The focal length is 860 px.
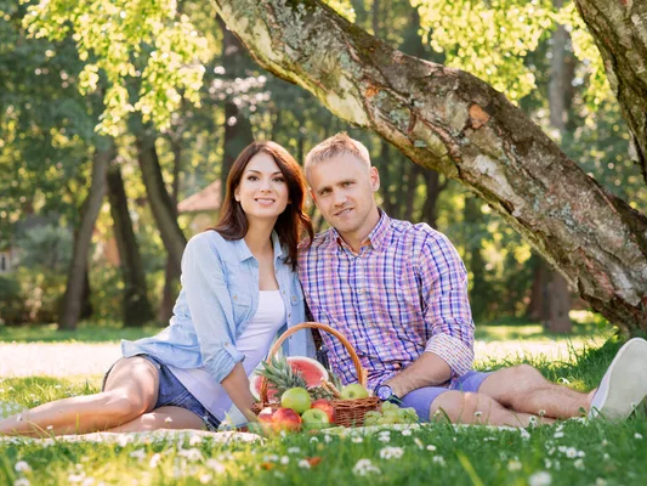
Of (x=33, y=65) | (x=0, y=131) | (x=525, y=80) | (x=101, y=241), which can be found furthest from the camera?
(x=101, y=241)

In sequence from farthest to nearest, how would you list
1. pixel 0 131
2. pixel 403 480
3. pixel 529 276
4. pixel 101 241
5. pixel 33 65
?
pixel 101 241, pixel 529 276, pixel 0 131, pixel 33 65, pixel 403 480

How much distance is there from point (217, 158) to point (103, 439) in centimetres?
2244

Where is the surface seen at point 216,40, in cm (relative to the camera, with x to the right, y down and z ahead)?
(-304, -574, 2431)

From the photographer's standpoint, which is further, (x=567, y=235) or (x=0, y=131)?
(x=0, y=131)

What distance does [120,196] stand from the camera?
2224 centimetres

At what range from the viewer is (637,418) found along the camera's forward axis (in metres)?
3.54

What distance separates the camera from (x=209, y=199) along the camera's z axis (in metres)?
38.8

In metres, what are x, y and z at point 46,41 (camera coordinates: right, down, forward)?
(-5.28, -3.83, 16.26)

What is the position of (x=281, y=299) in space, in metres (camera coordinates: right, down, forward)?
(-0.24, 0.32, 4.85)

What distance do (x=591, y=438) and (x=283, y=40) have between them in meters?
3.41

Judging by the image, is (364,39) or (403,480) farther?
(364,39)

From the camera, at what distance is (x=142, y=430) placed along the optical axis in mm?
4156

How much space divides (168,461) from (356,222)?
220cm

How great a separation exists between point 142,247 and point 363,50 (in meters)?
27.7

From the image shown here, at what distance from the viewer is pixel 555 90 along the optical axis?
17597 millimetres

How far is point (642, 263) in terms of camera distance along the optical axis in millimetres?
5646

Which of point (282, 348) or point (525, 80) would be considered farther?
point (525, 80)

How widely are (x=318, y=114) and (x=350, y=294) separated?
50.5 feet

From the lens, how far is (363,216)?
15.8 ft

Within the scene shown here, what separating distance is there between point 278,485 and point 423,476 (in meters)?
0.46

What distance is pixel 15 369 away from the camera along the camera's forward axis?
841 centimetres

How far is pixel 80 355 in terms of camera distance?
34.6 feet
